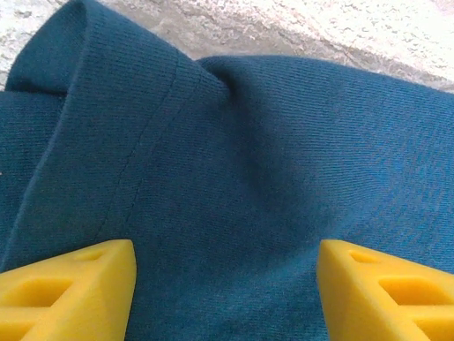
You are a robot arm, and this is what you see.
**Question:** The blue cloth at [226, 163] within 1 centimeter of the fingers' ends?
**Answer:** No

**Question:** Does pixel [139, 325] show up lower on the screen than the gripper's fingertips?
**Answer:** Yes

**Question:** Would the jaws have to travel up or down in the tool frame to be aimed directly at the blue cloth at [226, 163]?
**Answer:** Up

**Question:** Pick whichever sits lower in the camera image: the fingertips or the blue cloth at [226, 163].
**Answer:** The fingertips

